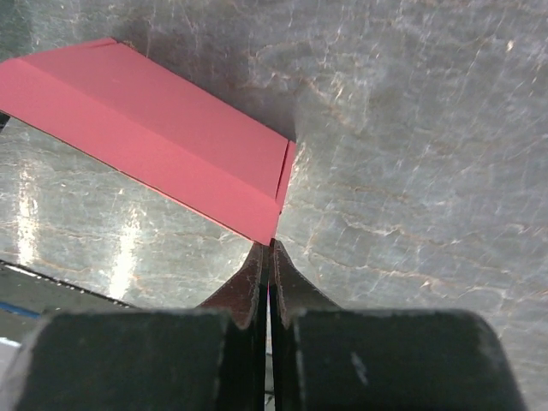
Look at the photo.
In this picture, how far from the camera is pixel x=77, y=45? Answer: 0.165 meters
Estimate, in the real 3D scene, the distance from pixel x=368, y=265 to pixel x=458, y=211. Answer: 0.078 meters
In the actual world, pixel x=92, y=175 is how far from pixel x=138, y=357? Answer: 0.251 meters
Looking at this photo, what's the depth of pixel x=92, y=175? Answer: 0.248 meters
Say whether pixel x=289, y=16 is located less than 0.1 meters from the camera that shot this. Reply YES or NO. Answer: NO
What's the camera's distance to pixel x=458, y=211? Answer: 0.238 meters
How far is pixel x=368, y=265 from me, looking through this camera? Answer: 0.271 meters
